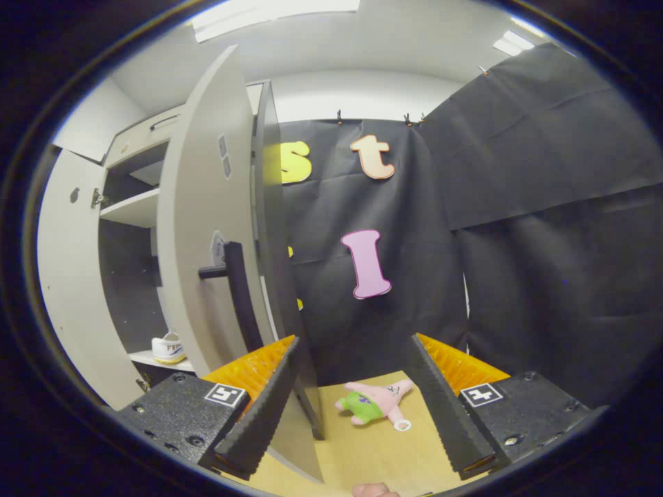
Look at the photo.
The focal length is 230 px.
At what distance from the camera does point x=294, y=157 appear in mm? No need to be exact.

926

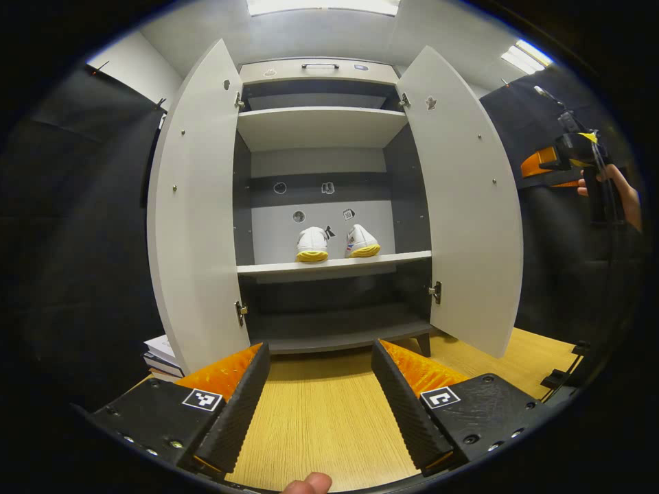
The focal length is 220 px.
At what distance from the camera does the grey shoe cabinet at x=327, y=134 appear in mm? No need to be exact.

579

